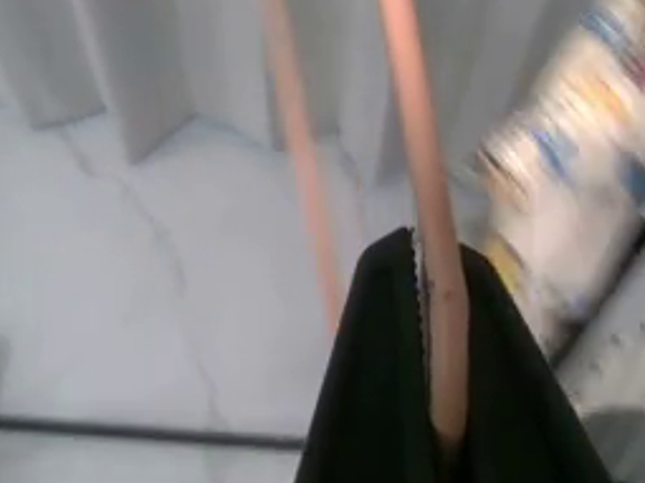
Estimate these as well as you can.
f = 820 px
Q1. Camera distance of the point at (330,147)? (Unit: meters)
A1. 1.41 m.

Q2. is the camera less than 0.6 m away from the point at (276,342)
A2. No.

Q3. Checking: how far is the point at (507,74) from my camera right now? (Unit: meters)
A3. 1.13 m.

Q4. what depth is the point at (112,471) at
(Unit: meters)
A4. 1.13 m.

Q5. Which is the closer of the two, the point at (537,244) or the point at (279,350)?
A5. The point at (537,244).

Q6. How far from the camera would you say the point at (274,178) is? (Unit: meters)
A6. 1.38 m.

